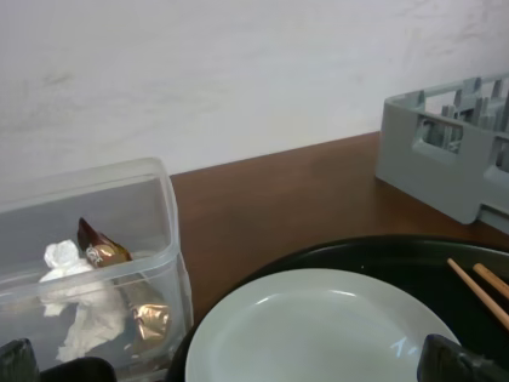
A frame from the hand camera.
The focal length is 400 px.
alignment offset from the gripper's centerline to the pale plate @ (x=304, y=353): right 0.06 m, then down 0.15 m
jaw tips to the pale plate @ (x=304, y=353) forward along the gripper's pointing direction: 0.15 m
